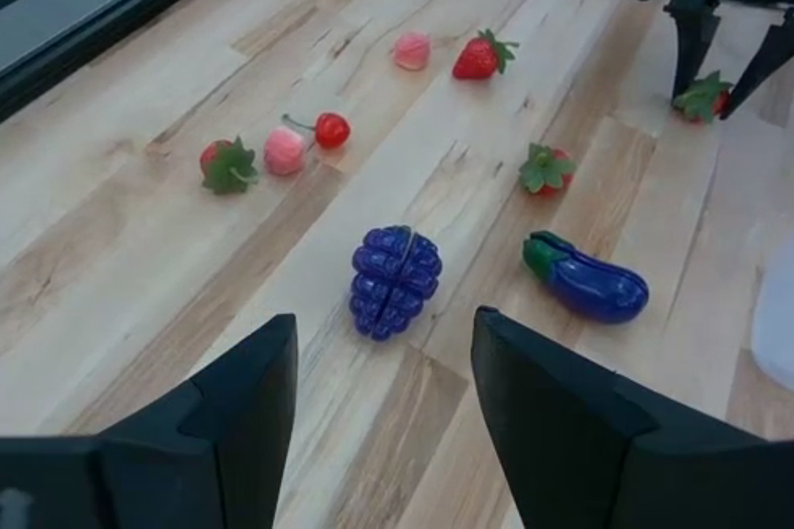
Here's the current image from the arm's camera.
Question: In a left-to-right mirrored copy of this picture, which half holds the eggplant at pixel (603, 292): right or left?
Answer: left

Question: Suppose a gust pushed the roundish purple fruit at pixel (398, 264) leftward in the camera's view. Would that bring it nearer to the eggplant side to side?
Answer: no

Question: From the camera's view, which side of the gripper is the red strawberry at pixel (484, 57) not on, left or right?
Answer: left

